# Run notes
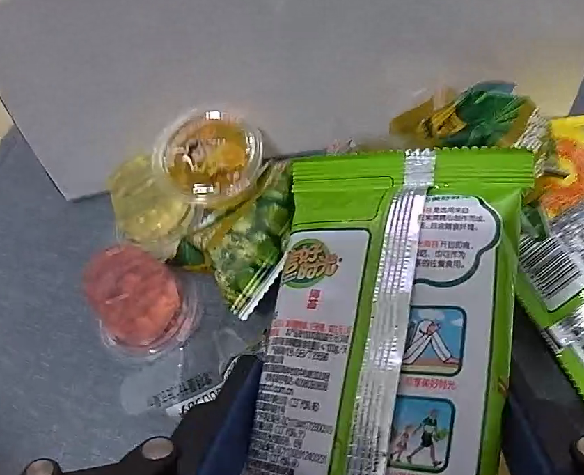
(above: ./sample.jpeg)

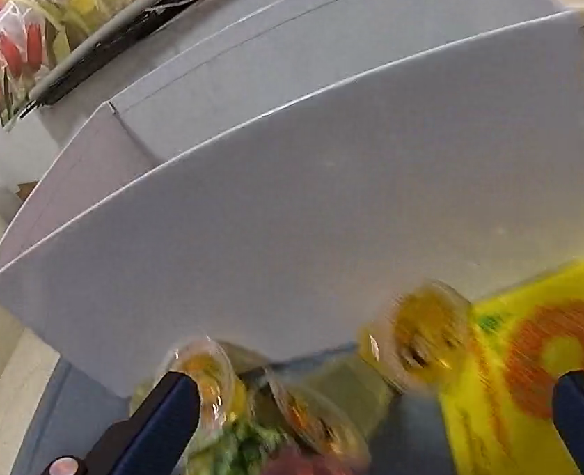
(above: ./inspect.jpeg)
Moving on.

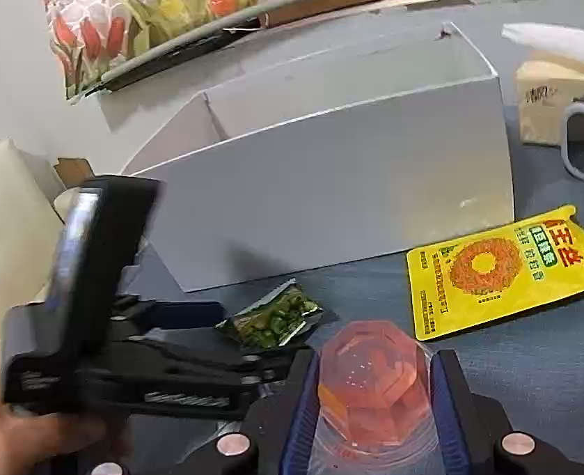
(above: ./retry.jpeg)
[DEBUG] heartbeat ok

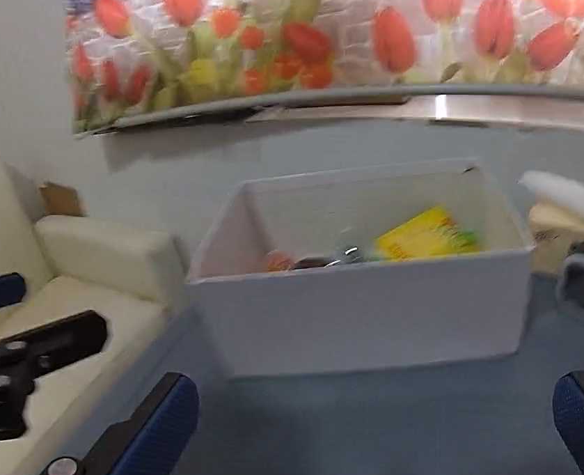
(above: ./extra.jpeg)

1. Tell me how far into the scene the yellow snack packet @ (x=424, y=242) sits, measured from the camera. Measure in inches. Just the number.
17.5
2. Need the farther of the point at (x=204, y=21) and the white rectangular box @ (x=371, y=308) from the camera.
point at (x=204, y=21)
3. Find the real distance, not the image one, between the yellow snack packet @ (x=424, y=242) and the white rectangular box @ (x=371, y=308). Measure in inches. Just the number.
5.6
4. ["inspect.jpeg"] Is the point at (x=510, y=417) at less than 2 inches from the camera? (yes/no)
No
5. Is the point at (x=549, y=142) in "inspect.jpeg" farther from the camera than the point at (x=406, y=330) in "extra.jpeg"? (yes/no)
No
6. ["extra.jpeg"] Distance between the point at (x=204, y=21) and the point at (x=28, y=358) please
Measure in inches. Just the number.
25.8
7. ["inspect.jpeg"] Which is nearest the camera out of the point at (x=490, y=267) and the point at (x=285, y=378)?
point at (x=490, y=267)
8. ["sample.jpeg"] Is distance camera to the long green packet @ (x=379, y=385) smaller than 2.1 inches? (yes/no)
No
